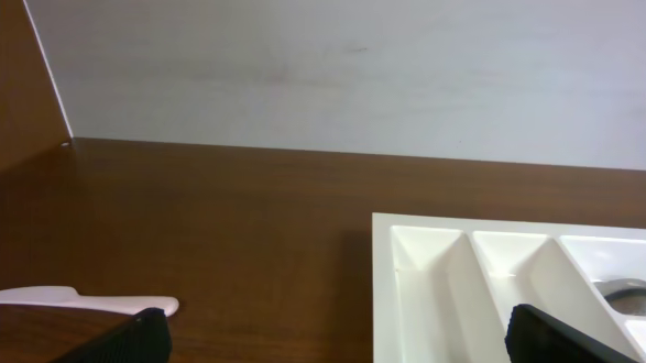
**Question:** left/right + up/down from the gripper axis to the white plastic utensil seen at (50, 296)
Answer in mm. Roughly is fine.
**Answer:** left 264 mm, down 148 mm

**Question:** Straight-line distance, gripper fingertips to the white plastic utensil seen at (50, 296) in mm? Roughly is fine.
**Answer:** 351 mm

